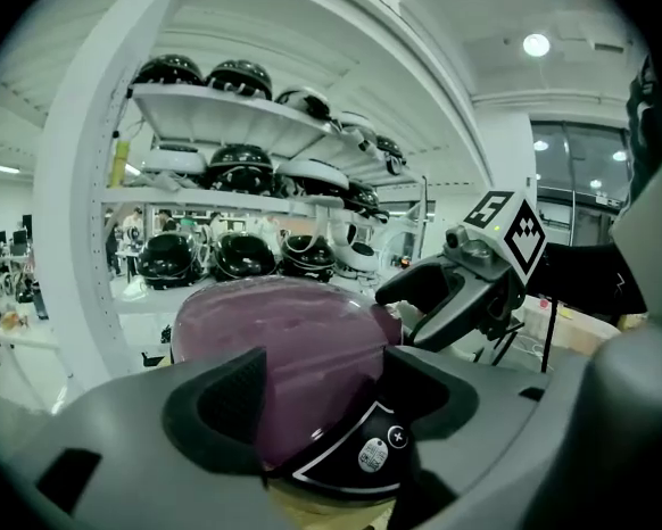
Give me the depth of the spot at (395, 143). Answer: 106.6 centimeters.
Does the spot at (261, 253) sit beyond the 100 centimeters mark from the camera? Answer: No.
For this image, determine the depth of the spot at (284, 157). Answer: 113.8 centimeters.
Which of the spot at (264, 107) or the spot at (286, 268) is the shorter distance from the camera? Answer: The spot at (264, 107).
